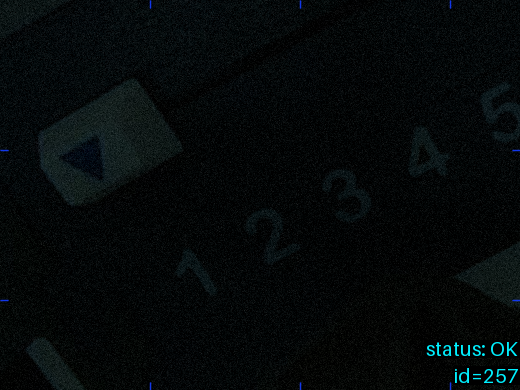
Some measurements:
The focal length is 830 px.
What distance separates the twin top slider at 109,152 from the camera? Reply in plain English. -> The depth of the twin top slider at 109,152 is 12.4 centimetres.
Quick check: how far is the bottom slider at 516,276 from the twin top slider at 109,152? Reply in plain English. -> Measured point to point, the bottom slider at 516,276 and the twin top slider at 109,152 are 7.0 centimetres apart.
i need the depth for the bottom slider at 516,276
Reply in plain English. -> Seen from the camera, the bottom slider at 516,276 lies at a depth of 13.7 centimetres.
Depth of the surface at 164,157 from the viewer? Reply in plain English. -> The surface at 164,157 is at a depth of 13.1 centimetres.
